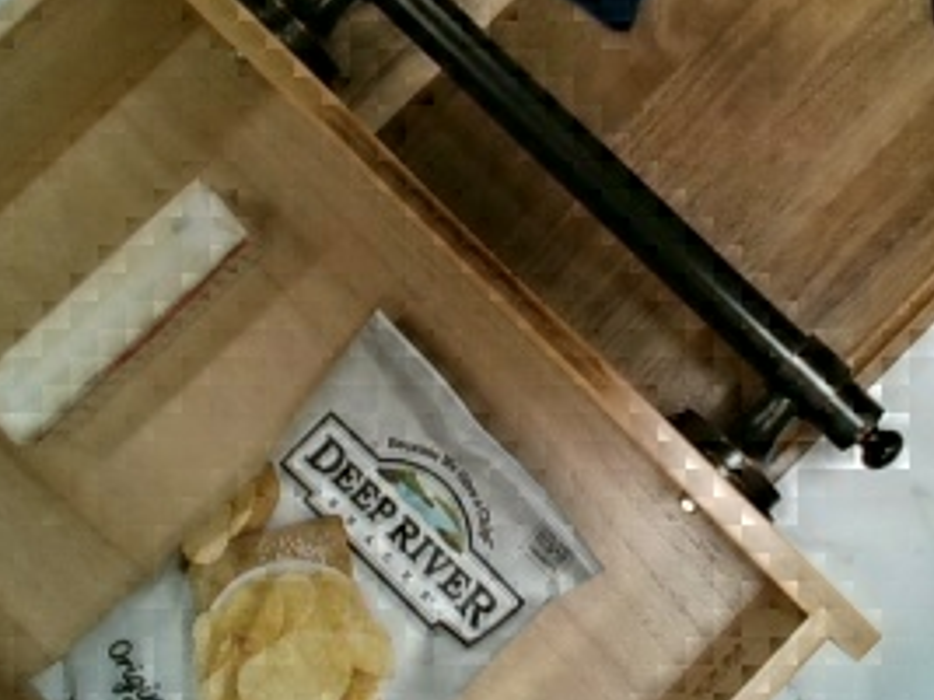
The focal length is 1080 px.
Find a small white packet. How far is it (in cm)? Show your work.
Pixel: (106, 313)
Edge pixels: (81, 283), (134, 338)
Size in the image = sqrt((134 - 81)^2 + (338 - 283)^2) = 76 px
True size: about 2.9 cm
Distance = focal length * true size / size in the image = 1080 * 2.9 / 76 = 41.2 cm
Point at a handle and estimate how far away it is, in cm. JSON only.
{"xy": [603, 180], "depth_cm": 38.3}
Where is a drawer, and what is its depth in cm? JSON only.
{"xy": [26, 162], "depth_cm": 43.3}
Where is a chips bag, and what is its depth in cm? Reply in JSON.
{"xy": [397, 561], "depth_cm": 38.8}
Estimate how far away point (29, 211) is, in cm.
44.3
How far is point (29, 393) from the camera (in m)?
0.398
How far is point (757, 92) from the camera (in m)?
0.460
